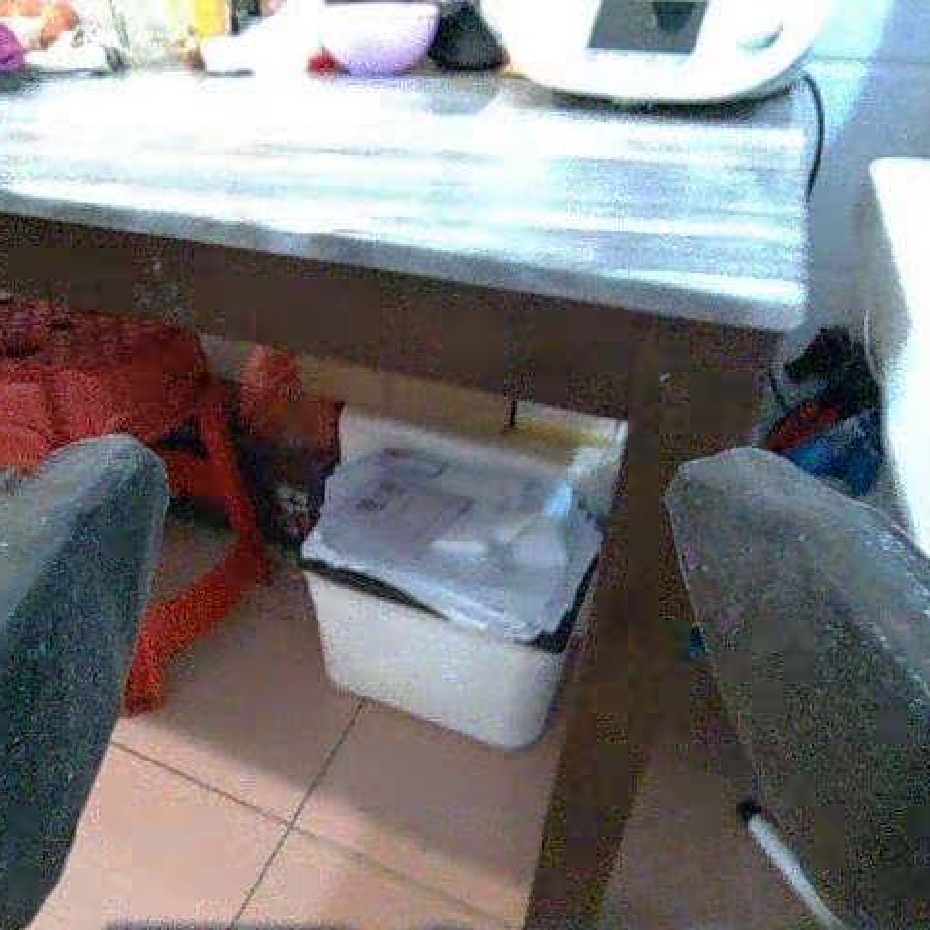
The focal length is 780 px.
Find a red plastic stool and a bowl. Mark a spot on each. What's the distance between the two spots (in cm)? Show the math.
Red plastic stool: pixel (33, 376), depth ≈ 86.2 cm
Bowl: pixel (376, 37), depth ≈ 87.6 cm
Offset in the image plane ≈ 53.9 cm
Depth offset = 87.6 - 86.2 = 1.4 cm
Distance = √(offset in the image plane² + depth offset²) = √(53.9² + 1.4²) = 53.9 cm
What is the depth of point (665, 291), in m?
0.377
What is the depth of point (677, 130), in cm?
65.3
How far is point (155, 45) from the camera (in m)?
1.058
